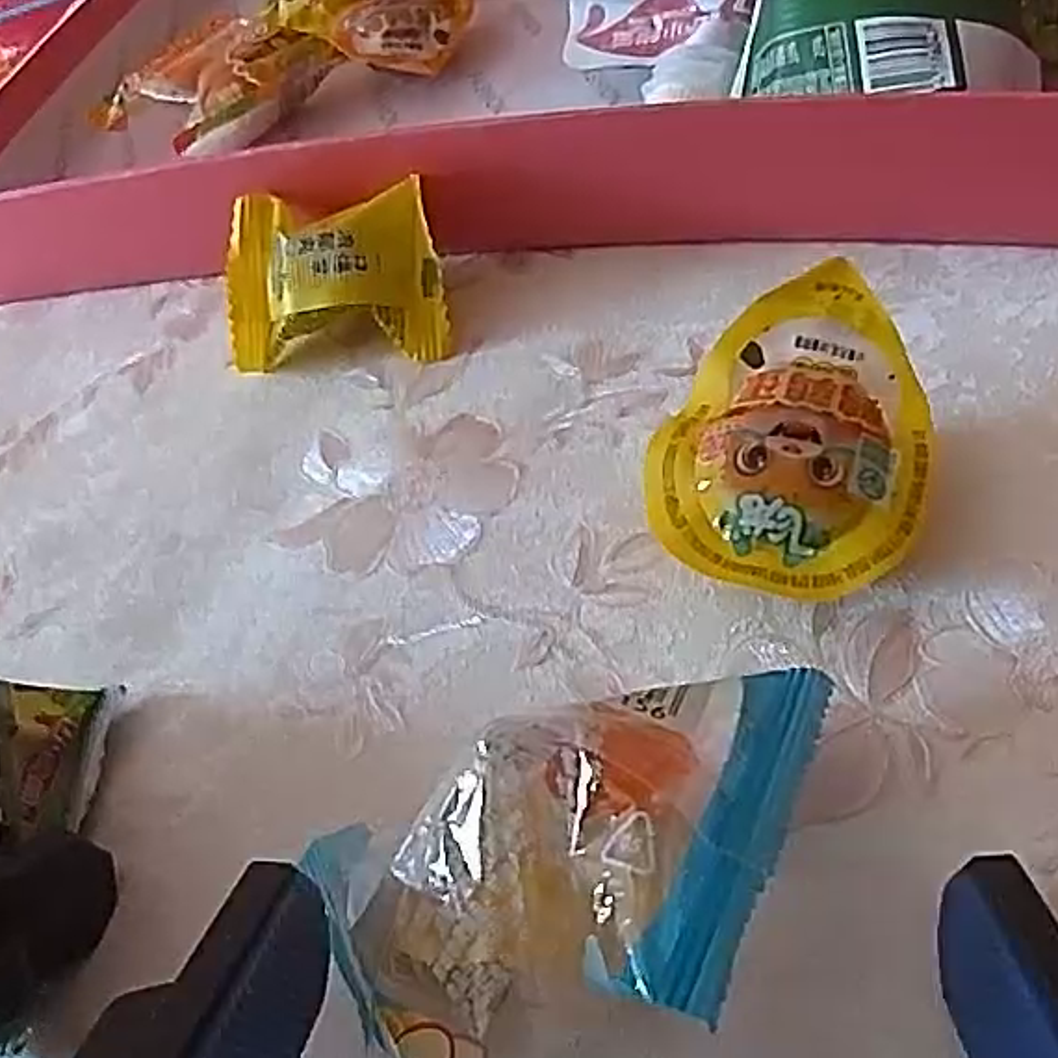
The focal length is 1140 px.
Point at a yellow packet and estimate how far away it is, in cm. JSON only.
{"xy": [793, 470], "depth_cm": 13.9}
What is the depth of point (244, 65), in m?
0.23
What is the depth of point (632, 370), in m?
0.18
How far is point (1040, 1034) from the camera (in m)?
0.09
